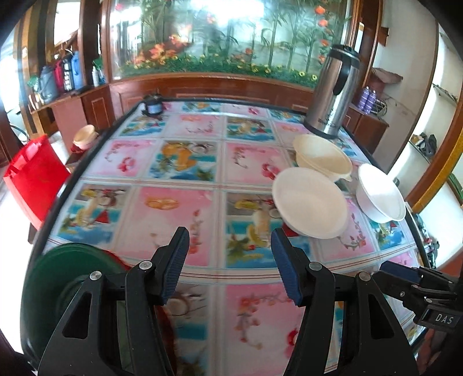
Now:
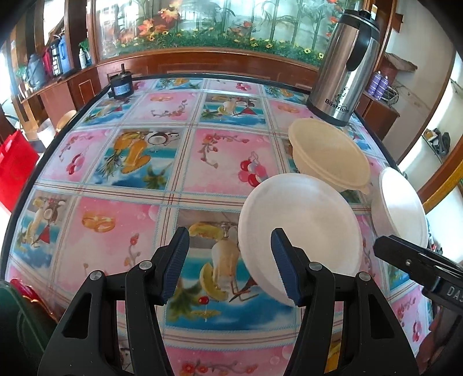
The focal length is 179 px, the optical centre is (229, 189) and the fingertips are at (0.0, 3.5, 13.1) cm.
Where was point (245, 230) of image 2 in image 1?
[273, 204]
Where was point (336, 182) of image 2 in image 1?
[328, 174]
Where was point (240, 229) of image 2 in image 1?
[269, 204]
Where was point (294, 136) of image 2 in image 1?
[296, 145]
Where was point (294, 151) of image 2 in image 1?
[297, 156]
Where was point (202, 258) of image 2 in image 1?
[246, 221]
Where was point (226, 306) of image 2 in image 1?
[267, 250]
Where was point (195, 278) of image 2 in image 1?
[243, 234]
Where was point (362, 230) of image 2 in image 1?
[350, 208]
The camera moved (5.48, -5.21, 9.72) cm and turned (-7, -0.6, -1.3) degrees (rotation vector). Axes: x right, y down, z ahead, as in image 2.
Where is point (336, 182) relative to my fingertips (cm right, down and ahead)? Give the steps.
In image 1: (328, 174)
Lens distortion: too large to triangulate
Estimated depth ≈ 18.4 cm
Right of the camera ≈ 12.7 cm
Down from the camera ≈ -0.8 cm
From the fingertips = (right, down, depth) - fingertips = (12.7, -0.8, 18.4) - (0.0, 3.5, 13.1) = (12.7, -4.3, 5.3) cm
Is that point where the fingertips would close? no
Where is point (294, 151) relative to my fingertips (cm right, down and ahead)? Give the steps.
In image 1: (297, 156)
Lens distortion: small
Without the rotation = (297, 156) rotated by (7, 0.6, 1.3) degrees = (302, 134)
Parallax in y = 134 - 151 = -17 px
Pixels from centre = 134 - 189 = -55 px
Depth = (focal length * move down - pixels from centre * move ahead) / parallax = (179 * (-5.21) - (-55) * 9.72) / (-17) = (-932.59 - (-534.6)) / (-17) = -397.99 / (-17) = 23.4 cm
Right of the camera ≈ 9.0 cm
Down from the camera ≈ -5.2 cm
From the fingertips = (right, down, depth) - fingertips = (9.0, -5.2, 23.4) - (0.0, 3.5, 13.1) = (9.0, -8.7, 10.3) cm
Is that point where the fingertips would close? no
